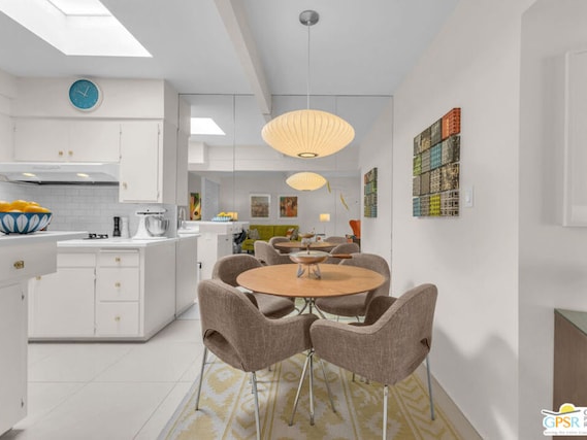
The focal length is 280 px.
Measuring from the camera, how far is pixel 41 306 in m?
2.77

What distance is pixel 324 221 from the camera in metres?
4.10

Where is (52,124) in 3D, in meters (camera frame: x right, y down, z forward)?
(-2.59, -1.03, 3.15)

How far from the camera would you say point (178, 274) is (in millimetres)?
3495

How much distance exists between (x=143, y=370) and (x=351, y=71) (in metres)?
3.34

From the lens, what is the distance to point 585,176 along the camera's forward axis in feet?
3.99

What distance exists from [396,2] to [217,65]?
173cm

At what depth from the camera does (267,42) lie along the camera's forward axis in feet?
7.98

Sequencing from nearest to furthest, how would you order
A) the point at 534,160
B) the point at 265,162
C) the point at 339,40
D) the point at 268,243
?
the point at 534,160 → the point at 339,40 → the point at 268,243 → the point at 265,162

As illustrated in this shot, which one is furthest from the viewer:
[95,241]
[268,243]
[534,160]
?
[268,243]

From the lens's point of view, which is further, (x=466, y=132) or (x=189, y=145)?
(x=189, y=145)

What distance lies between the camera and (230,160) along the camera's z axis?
3.48m

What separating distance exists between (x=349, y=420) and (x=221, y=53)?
306cm

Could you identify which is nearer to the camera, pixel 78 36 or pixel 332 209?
pixel 78 36

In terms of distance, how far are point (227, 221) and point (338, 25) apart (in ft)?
7.86

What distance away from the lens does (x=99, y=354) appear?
260cm

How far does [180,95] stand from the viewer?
3490mm

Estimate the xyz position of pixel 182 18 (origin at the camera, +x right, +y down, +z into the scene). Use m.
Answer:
(-0.84, -1.53, 2.17)

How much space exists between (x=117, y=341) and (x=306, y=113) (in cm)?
279

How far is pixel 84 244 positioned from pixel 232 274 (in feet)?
4.87

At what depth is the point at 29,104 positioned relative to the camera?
10.3ft

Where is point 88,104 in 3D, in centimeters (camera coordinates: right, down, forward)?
(-218, -123, 310)

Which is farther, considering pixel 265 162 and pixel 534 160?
pixel 265 162
